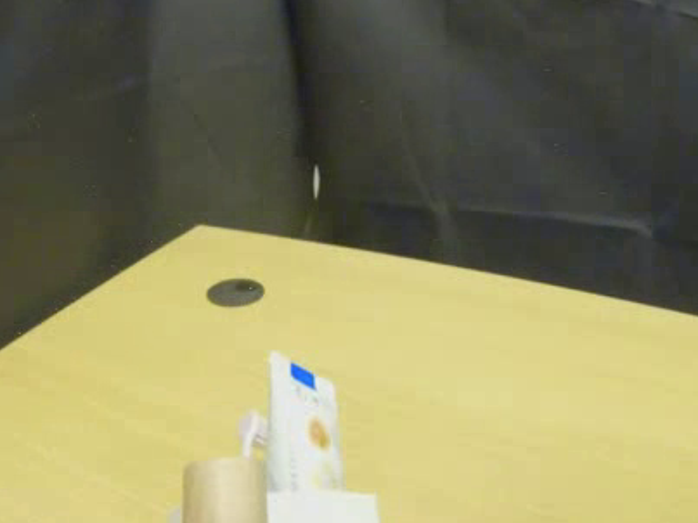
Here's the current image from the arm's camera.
What depth would a depth sensor at the camera report for the spot at pixel <82, 335> in meters? Roughly is fine. Use a full sentence. Looking through the camera, the spot at pixel <82, 335> is about 0.44 meters away.
The spot at pixel <440, 142> or the spot at pixel <371, 362>, farther from camera? Use a full sentence. Between the spot at pixel <371, 362> and the spot at pixel <440, 142>, the one that lies farther from the camera is the spot at pixel <440, 142>.
So how far away from us is the spot at pixel <641, 371> in this picture in meters? Roughly is fine. Use a full sentence. The z-distance from the camera to the spot at pixel <641, 371> is 0.43 meters.
Depth estimate for the spot at pixel <155, 151>, please. In meters, please. Roughly is fine. Use a full sentence. The depth at the spot at pixel <155, 151> is 0.63 meters.
Depth to the spot at pixel <307, 123>, please. In meters, please. Roughly is fine. Use a full sentence. The distance between the camera and the spot at pixel <307, 123> comes out to 0.90 meters.
Estimate the distance between the camera and the spot at pixel <660, 423>. In meters, please. Roughly is fine. Use a full sentence. Relative to the camera, the spot at pixel <660, 423> sits at a depth of 0.37 meters.
